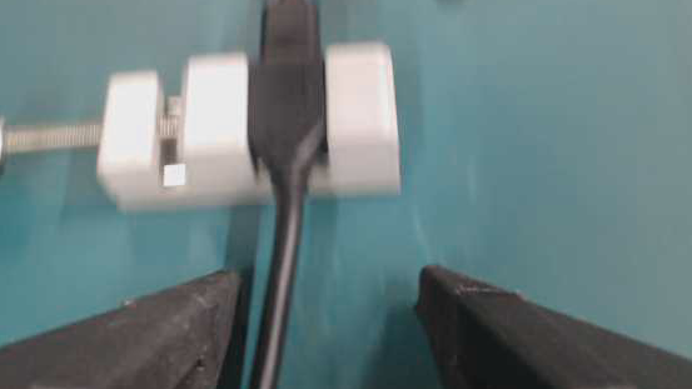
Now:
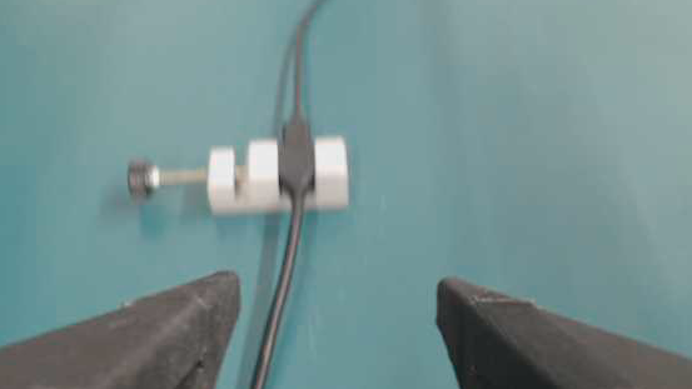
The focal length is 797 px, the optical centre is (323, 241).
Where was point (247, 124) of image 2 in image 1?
[196, 1]
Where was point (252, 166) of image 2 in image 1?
[191, 121]
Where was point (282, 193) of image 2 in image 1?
[258, 172]
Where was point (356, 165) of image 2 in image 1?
[409, 88]
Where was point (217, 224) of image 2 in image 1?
[130, 225]
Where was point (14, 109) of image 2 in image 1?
out of view
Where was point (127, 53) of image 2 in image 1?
out of view
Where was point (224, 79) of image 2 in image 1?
out of view
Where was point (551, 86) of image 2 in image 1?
out of view
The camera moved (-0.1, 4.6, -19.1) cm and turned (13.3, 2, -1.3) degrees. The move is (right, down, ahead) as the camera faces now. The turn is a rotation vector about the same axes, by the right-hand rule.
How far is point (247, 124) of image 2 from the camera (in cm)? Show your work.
Match in image 1: (196, 1)
Lens distortion: small
With the camera's turn undone = (196, 1) rotated by (-13.3, -2, 1.3) degrees = (176, 189)
Shift in x = 176 - 247 = -71 px
Pixels from centre = 176 - 323 = -147 px
Depth = (focal length × move right - pixels from centre × move ahead) / shift = (797 × (-0.1) - (-147) × (-19.1)) / (-71) = (-79.7 - 2807.7) / (-71) = -2887.4 / (-71) = 40.7 cm
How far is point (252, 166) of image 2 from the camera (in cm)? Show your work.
Match in image 1: (191, 121)
Lens distortion: small
With the camera's turn undone = (191, 121) rotated by (-13.3, -2, 1.3) degrees = (164, 304)
Shift in y = 304 - 166 = 138 px
Pixels from centre = 304 - 241 = 63 px
Depth = (focal length × move down - pixels from centre × move ahead) / shift = (797 × 4.6 - 63 × (-19.1)) / 138 = (3666.2 - (-1203.3)) / 138 = 4869.5 / 138 = 35.3 cm
